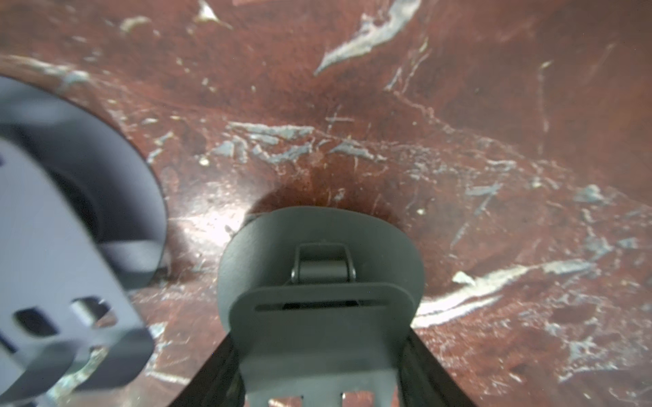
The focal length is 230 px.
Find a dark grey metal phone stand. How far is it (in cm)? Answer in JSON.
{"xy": [82, 208], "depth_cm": 8.8}
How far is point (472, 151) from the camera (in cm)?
8.2
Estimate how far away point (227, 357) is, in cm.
7.5
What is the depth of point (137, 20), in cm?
6.7
